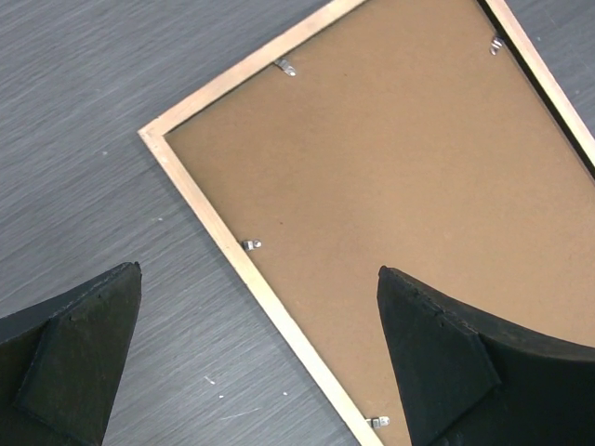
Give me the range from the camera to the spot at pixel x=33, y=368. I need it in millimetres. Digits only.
76
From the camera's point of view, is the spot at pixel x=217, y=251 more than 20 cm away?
yes
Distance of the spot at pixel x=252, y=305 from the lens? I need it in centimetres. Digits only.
34.8
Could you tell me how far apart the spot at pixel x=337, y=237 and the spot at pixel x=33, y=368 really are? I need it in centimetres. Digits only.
29.3
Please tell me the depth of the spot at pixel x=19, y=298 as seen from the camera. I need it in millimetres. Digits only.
311
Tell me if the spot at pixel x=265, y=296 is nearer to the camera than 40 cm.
yes
